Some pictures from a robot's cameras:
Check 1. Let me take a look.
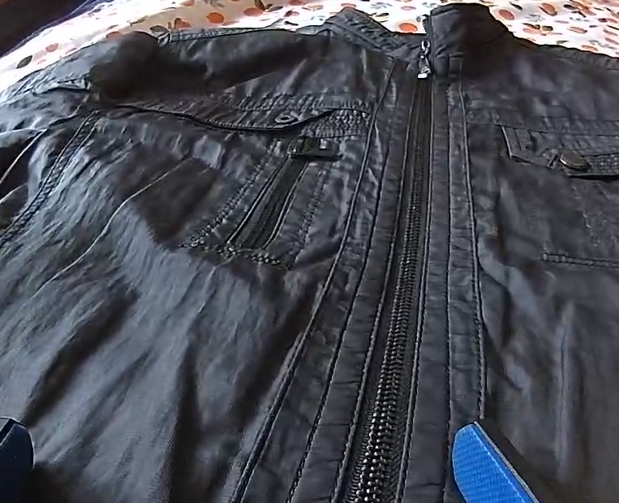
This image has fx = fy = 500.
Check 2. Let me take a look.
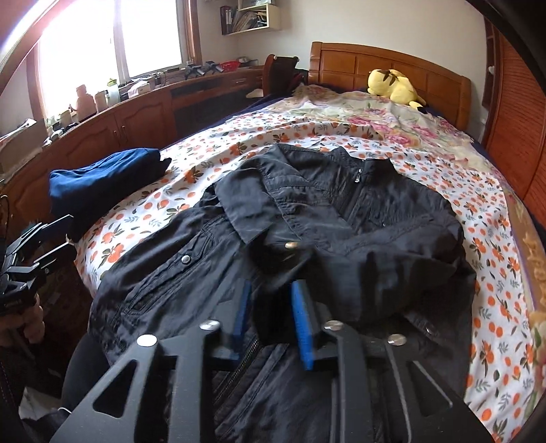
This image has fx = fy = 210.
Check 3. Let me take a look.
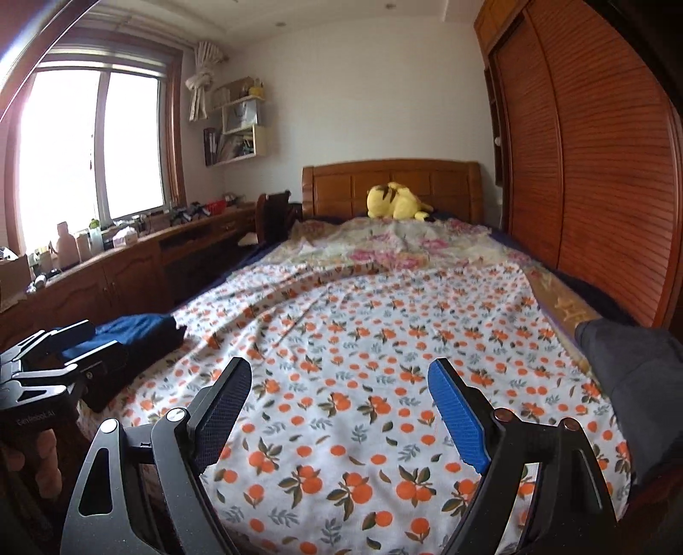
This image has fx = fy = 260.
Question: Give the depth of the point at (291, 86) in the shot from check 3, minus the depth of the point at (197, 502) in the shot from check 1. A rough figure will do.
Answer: 1.61 metres

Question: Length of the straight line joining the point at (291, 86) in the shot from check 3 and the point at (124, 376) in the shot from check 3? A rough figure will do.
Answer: 2.28 metres

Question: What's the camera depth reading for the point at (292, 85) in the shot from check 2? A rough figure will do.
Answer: 1.36 metres

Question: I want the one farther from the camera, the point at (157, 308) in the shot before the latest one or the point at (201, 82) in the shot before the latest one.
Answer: the point at (201, 82) in the shot before the latest one

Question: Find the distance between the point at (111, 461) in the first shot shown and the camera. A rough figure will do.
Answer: 0.11 metres

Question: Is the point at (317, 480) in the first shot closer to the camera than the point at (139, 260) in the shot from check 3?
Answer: yes

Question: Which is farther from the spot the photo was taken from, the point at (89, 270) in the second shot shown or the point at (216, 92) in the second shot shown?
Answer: the point at (216, 92) in the second shot shown

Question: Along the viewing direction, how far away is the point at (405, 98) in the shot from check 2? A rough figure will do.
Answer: 1.02 metres

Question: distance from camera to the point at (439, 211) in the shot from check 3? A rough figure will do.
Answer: 1.78 metres

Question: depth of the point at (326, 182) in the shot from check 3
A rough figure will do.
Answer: 1.94 metres

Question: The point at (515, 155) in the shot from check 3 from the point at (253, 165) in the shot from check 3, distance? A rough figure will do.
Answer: 1.99 metres

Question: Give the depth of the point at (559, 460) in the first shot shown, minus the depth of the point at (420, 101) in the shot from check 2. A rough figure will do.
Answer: -0.93 metres

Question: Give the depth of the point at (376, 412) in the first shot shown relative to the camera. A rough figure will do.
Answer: 0.13 metres

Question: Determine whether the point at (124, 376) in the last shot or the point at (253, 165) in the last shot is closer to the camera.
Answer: the point at (124, 376) in the last shot

